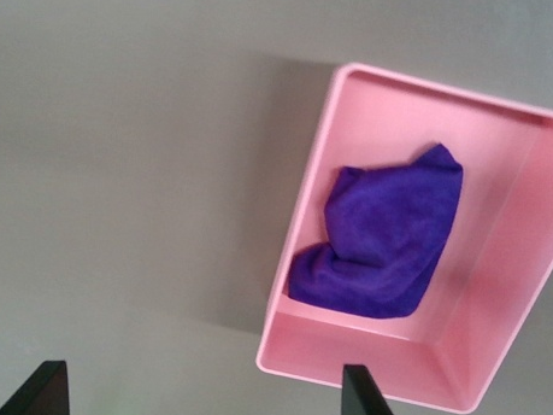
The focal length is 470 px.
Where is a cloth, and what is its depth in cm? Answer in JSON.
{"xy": [388, 214], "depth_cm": 49.3}
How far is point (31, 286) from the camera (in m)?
0.589
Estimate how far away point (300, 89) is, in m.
0.478
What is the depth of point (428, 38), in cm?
45.2
